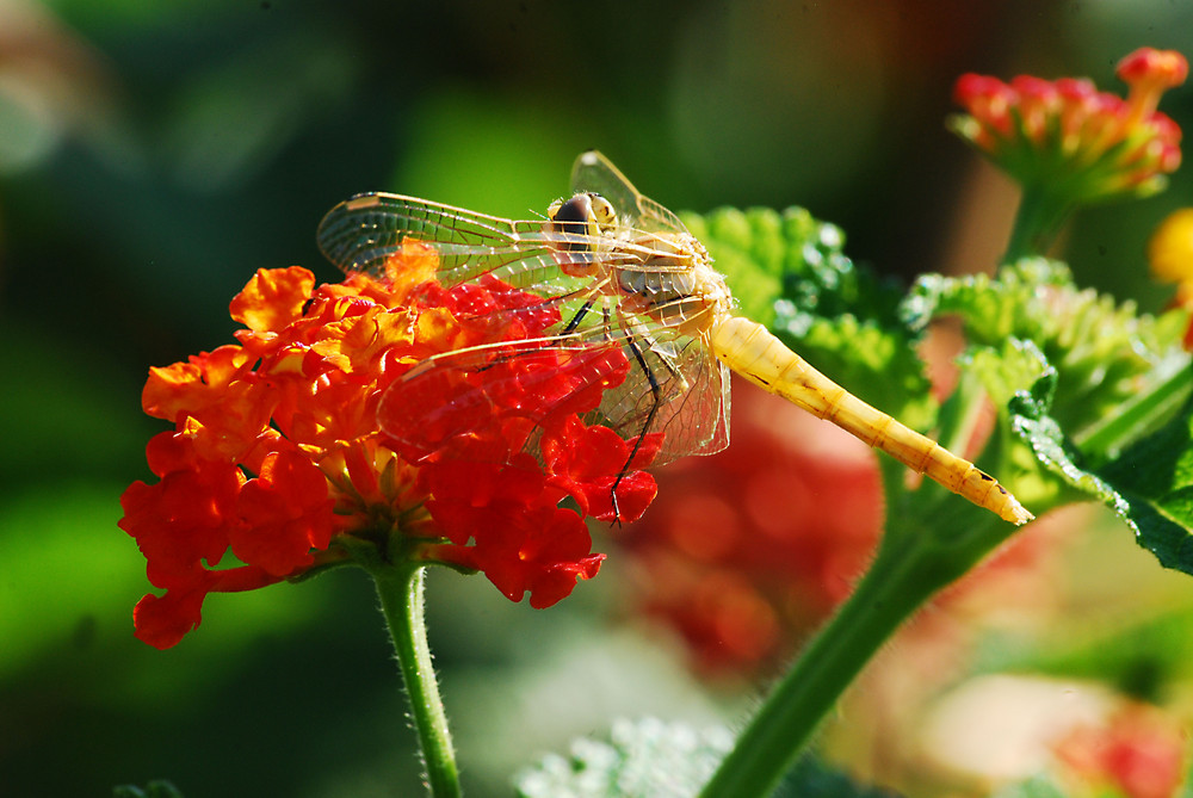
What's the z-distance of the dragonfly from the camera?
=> Approximately 12.6 cm.
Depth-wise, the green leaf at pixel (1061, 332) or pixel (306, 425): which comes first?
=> Pixel (306, 425).
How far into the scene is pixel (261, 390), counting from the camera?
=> Approximately 10.8 cm.
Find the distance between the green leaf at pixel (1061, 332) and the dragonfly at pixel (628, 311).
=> Approximately 3.3 cm.
